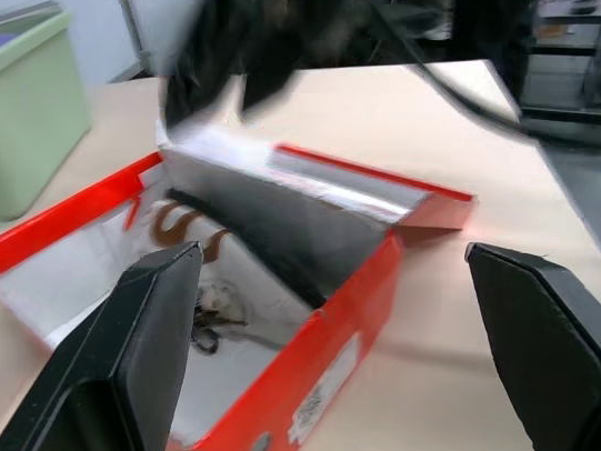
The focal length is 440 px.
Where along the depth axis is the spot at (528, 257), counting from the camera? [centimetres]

8.3cm

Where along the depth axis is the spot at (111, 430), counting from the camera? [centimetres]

6.1cm

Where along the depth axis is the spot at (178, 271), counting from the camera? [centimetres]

8.6cm

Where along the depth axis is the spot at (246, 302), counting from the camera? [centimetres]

26.6cm

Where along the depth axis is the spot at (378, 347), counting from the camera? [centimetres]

26.0cm

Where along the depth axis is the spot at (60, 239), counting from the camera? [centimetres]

28.5cm

